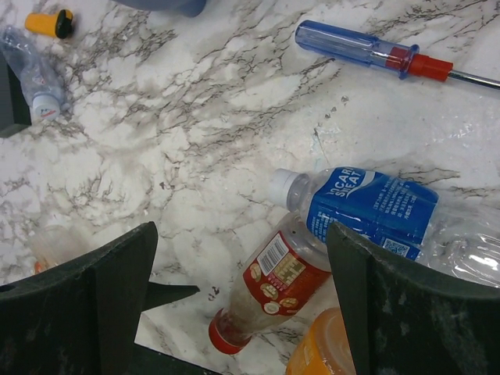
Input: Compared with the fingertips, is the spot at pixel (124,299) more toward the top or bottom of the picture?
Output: Bottom
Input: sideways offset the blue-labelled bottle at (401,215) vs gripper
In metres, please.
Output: Right by 0.095 meters
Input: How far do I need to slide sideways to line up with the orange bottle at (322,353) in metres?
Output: Right by 0.051 meters
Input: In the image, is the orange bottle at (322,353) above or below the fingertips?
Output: Below
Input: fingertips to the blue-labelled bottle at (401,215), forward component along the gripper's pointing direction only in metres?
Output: 0.023 meters
